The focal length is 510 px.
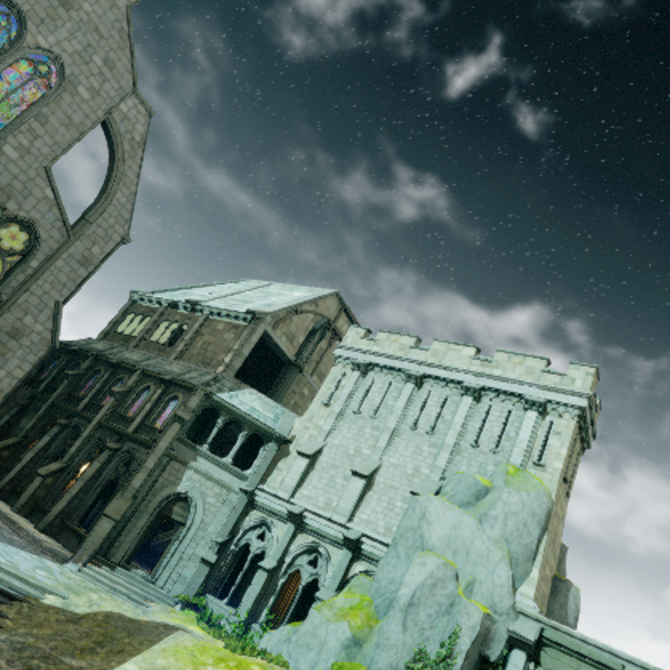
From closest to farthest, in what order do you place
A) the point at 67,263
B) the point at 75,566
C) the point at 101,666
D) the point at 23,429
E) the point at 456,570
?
the point at 101,666, the point at 456,570, the point at 75,566, the point at 67,263, the point at 23,429

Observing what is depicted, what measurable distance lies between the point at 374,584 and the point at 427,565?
3.37 metres

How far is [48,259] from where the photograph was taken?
2550 cm

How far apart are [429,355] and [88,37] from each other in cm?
2282

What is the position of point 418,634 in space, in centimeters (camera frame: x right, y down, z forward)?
(277, 975, 1646)

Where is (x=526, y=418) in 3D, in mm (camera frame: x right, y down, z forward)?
(8657, 3743, 22286)

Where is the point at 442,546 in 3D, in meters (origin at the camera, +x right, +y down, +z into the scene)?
(4.04, 7.84, 18.67)

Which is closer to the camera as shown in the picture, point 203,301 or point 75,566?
point 75,566

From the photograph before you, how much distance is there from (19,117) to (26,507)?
18.3 meters

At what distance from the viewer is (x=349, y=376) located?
28.4 meters

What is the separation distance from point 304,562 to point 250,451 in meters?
9.48

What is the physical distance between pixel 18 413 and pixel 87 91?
19016 mm

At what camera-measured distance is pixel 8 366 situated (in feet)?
81.5

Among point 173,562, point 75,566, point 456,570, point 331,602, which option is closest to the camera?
point 456,570

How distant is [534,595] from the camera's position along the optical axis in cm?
1801

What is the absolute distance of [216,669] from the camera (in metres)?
14.4

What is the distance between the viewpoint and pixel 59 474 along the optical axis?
27.1 meters

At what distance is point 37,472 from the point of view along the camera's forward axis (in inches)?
1049

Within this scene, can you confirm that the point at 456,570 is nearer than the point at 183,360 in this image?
Yes

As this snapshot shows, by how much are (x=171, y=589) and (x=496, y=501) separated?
1509cm

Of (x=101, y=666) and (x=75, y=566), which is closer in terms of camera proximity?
(x=101, y=666)

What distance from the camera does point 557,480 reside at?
20331 millimetres

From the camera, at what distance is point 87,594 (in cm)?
1872
